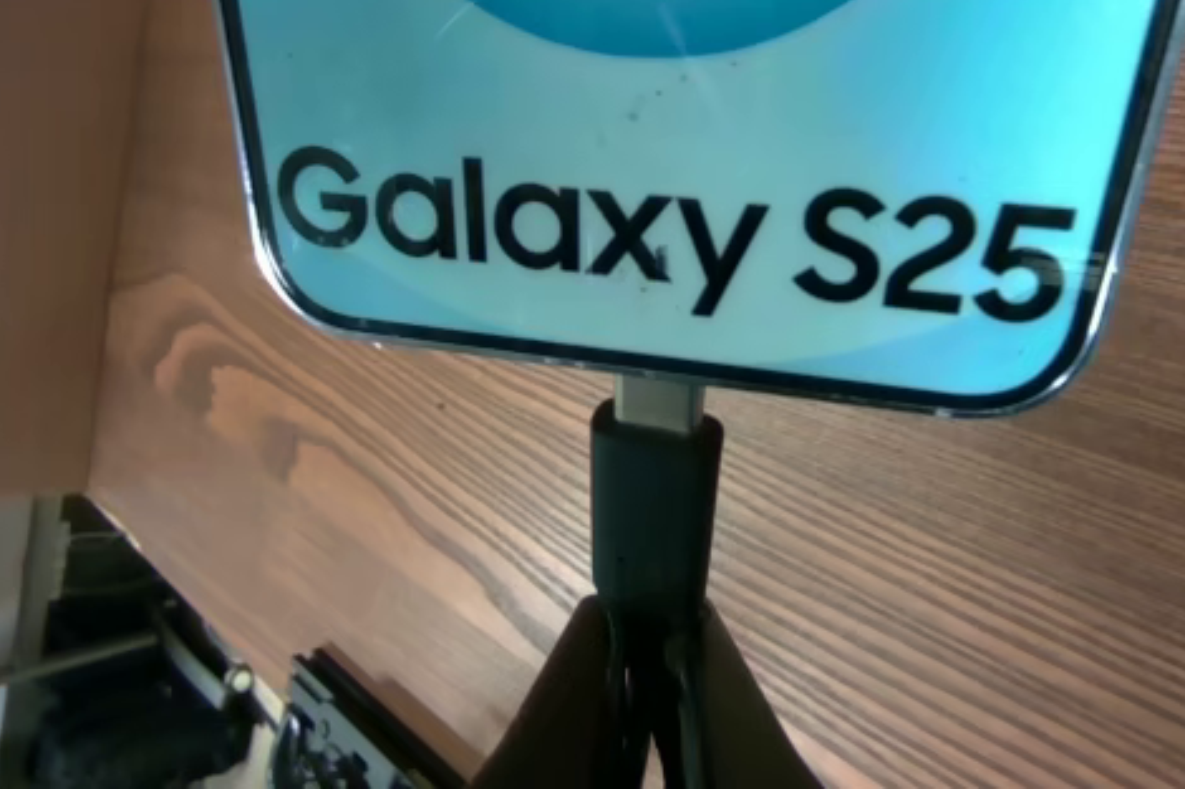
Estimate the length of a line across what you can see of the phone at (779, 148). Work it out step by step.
True size ≈ 6.6 cm
Endpoints: (243, 148), (1150, 148)
Size in pixels = 1150 − 243 = 907 px
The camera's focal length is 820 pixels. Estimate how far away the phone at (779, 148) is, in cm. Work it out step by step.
Distance from the camera = focal length × true size / size in pixels = 820 × 6.6 / 907 = 6.0 cm
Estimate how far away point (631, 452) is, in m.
0.079
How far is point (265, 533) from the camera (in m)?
0.551
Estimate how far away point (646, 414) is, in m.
0.078
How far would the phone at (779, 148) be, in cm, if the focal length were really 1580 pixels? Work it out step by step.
Distance from the camera = focal length × true size / size in pixels = 1580 × 6.6 / 907 = 11.5 cm
